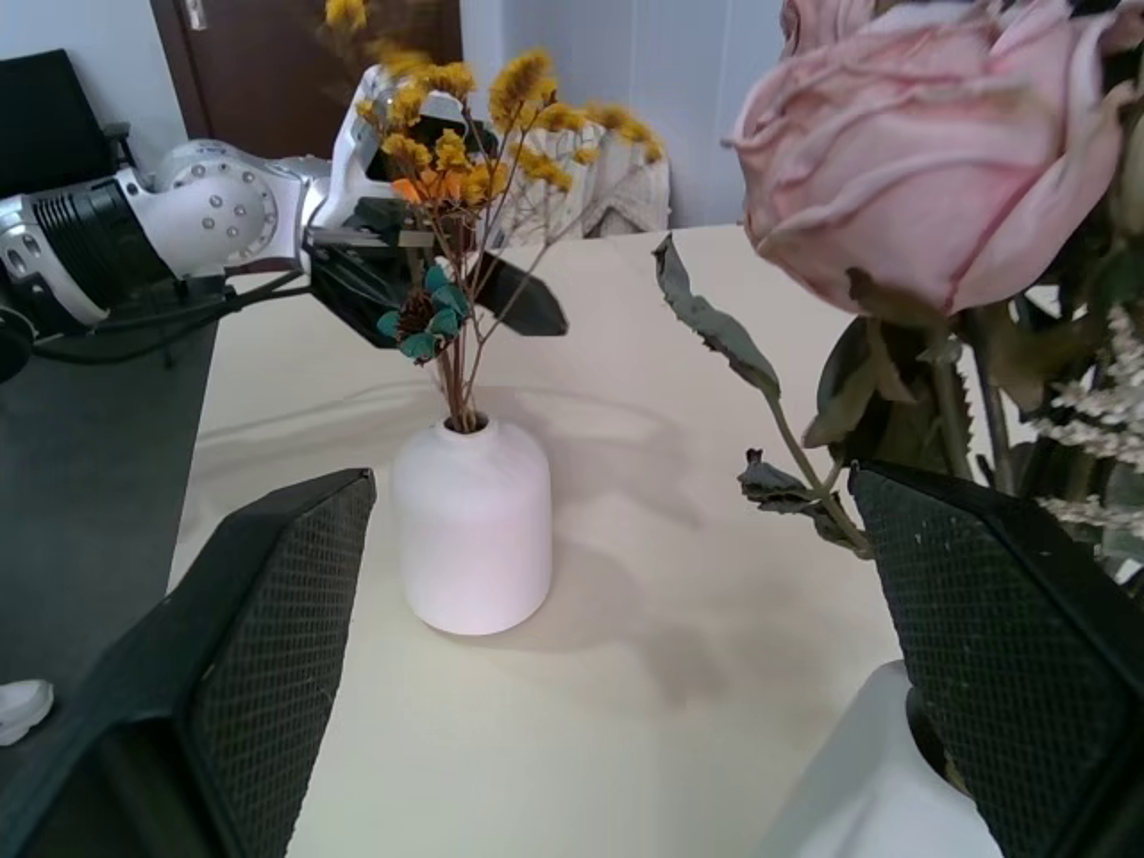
camera to the tall vase at 471,492 distance pls Answer: 30.3 centimeters.
The tall vase at 471,492 — how wide is it in reality? Answer: 7.1 centimeters.
